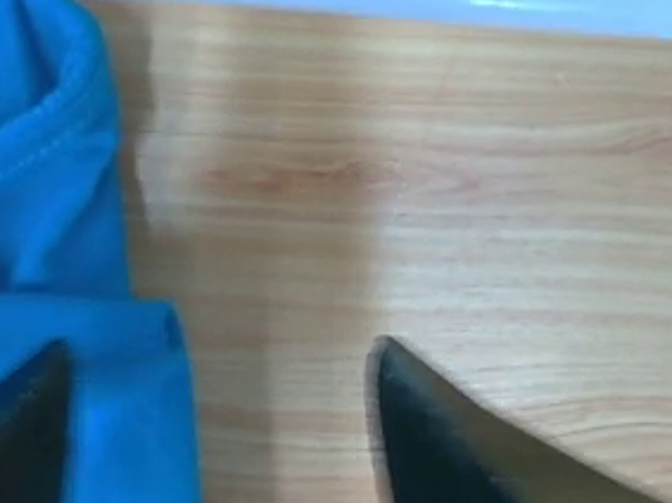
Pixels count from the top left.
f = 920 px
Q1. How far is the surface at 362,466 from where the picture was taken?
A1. Close to 206 mm.

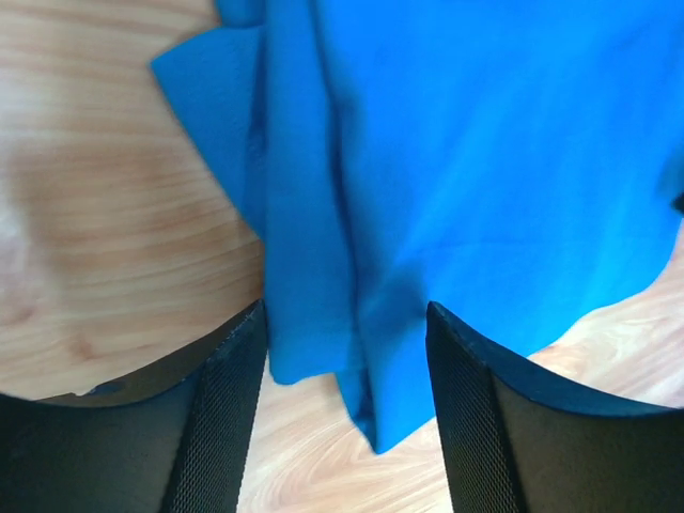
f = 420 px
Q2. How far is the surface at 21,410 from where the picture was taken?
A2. Close to 41 mm.

